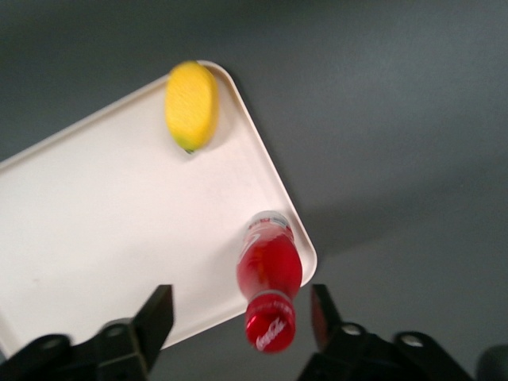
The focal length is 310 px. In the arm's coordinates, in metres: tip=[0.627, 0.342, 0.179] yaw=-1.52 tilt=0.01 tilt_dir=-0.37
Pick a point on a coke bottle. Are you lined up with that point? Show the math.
Coke bottle: at (269, 278)
Where the gripper would land: (246, 240)
Gap right in the image ≈ 0.017 m
Gap up in the image ≈ -0.007 m
Image right, in the arm's axes = (cos(yaw), sin(yaw)) = (cos(-1.52), sin(-1.52)) = (0.051, -0.999)
Image up, in the arm's axes = (-sin(yaw), cos(yaw)) = (0.999, 0.051)
Move = gap right × image right + gap up × image up = 0.017 × (0.051, -0.999) + (-0.007) × (0.999, 0.051) = (-0.006, -0.017) m
New position = tip + move = (0.627, 0.342) + (-0.006, -0.017) = (0.621, 0.325) m
Distance to move = √((-0.006)² + (-0.017)²) = 0.018 m
Lined up (within 0.02 m)? 0.018 < 0.02, so yes
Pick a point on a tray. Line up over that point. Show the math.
Tray: at (102, 239)
Where the gripper would land: (246, 240)
Gap right in the image ≈ -0.167 m
Gap up in the image ≈ -0.022 m
Image right, in the arm's axes = (cos(yaw), sin(yaw)) = (cos(-1.52), sin(-1.52)) = (0.051, -0.999)
Image up, in the arm's axes = (-sin(yaw), cos(yaw)) = (0.999, 0.051)
Move = gap right × image right + gap up × image up = -0.167 × (0.051, -0.999) + (-0.022) × (0.999, 0.051) = (-0.030, 0.166) m
New position = tip + move = (0.627, 0.342) + (-0.030, 0.166) = (0.597, 0.508) m
Distance to move = √((-0.030)² + 0.166²) = 0.169 m
Lined up already (within 0.02 m)? 0.169 ≥ 0.02, so no
